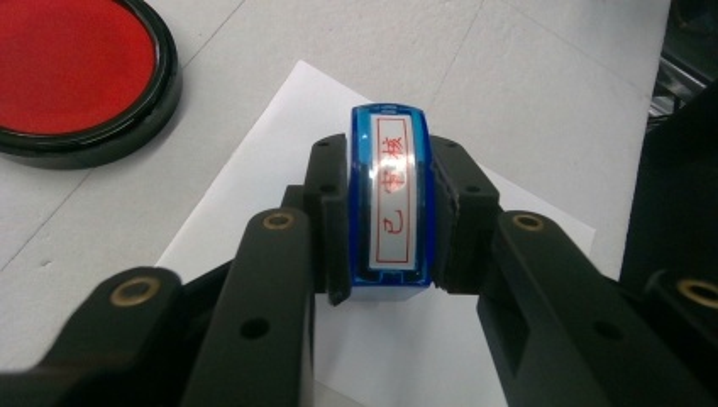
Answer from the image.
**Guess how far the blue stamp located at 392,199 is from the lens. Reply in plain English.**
Approximately 3.8 inches.

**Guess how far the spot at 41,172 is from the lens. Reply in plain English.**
Approximately 4.6 inches.

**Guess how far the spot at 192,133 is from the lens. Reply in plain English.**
Approximately 5.2 inches.

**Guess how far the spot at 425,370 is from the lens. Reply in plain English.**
Approximately 5.0 inches.

